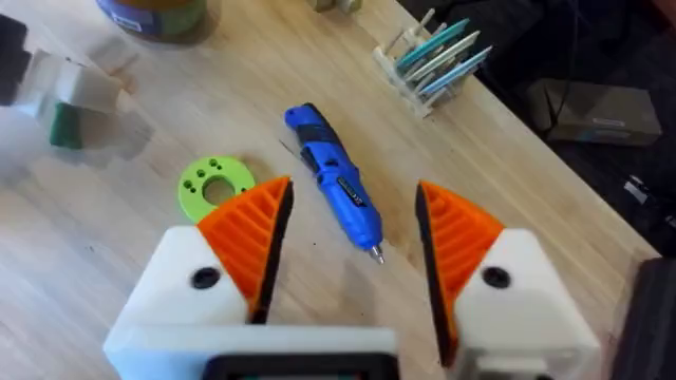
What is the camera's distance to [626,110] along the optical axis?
5.930 feet

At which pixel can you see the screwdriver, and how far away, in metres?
(336, 190), 0.469 metres

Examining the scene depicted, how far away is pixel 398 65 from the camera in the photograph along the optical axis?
0.551 m

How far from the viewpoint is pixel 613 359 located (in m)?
0.562

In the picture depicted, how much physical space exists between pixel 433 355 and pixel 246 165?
338 mm

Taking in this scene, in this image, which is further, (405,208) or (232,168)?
(405,208)

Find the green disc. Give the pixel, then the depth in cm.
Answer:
(213, 187), 47.0 cm

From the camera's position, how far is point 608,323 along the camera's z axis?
0.577 metres

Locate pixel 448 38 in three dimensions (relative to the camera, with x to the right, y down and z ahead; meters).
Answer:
(0.138, -0.190, 0.504)

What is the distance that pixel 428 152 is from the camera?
0.570 metres

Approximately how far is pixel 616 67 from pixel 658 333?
1.996m

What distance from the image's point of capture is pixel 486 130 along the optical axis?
0.610 meters

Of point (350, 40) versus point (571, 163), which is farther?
point (571, 163)

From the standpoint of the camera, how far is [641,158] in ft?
6.309

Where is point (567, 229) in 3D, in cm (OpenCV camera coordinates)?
(35.1, 7.1, 60.2)

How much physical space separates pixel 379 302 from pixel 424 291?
6.4cm

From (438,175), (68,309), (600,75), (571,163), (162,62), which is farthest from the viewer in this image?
(600,75)

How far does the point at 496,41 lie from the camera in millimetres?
1834

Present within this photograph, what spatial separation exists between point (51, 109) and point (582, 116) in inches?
74.70
